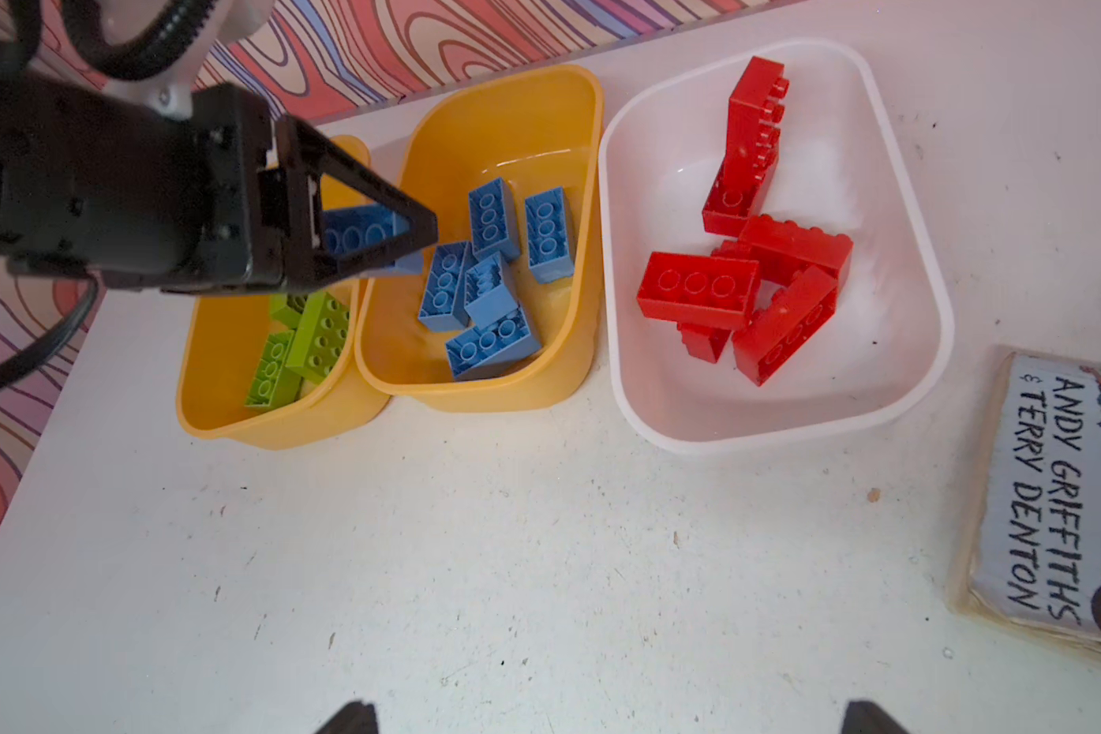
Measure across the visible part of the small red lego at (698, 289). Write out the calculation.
True size ≈ 3.7 cm
Edge pixels: (695, 324), (701, 256)
Size in pixels = sqrt((701 - 695)^2 + (324 - 256)^2) = 68 px
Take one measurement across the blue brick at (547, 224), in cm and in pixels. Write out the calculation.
True size ≈ 7.1 cm
Edge pixels: (545, 191), (553, 281)
Size in pixels = sqrt((553 - 545)^2 + (281 - 191)^2) = 90 px
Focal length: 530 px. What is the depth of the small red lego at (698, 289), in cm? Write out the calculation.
Depth = focal length * true size / size in pixels = 530 * 3.7 / 68 = 28.8 cm
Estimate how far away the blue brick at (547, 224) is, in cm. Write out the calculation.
Depth = focal length * true size / size in pixels = 530 * 7.1 / 90 = 41.8 cm
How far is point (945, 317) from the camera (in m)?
0.241
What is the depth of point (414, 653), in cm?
34.1
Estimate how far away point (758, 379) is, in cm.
31.7
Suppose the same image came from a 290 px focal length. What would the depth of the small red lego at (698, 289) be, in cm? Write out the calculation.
Depth = focal length * true size / size in pixels = 290 * 3.7 / 68 = 15.8 cm
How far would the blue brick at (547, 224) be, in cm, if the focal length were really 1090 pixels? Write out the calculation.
Depth = focal length * true size / size in pixels = 1090 * 7.1 / 90 = 86.0 cm
